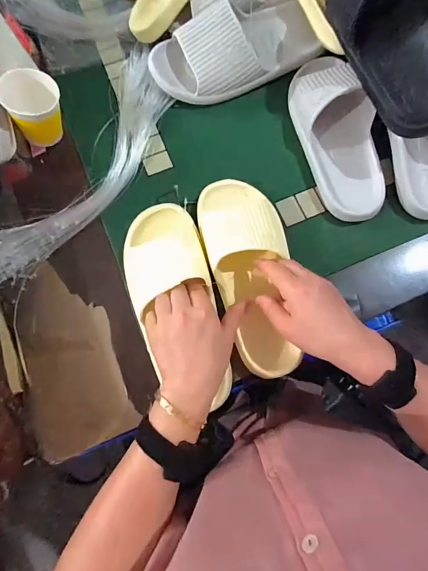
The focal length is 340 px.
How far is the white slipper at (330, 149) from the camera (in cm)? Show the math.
Edges: (313, 60), (371, 218)
True span across the view ≈ 23.5 cm
Span in the image = √((371 - 313)² + (218 - 60)²) = 168 px
Depth = focal length · true span / span in the image = 340 · 23.5 / 168 = 47.6 cm
